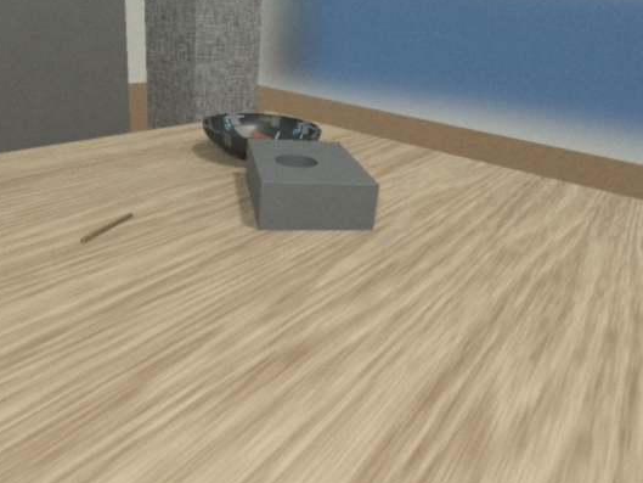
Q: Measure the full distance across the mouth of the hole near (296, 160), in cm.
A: Approx. 2.8 cm
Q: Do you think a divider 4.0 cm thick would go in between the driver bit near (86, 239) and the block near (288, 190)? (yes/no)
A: Yes
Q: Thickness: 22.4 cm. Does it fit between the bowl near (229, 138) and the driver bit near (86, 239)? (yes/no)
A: No
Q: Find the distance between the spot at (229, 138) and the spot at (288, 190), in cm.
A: Approx. 12.2 cm
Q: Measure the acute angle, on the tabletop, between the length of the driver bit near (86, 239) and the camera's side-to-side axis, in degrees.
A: Approx. 73 deg
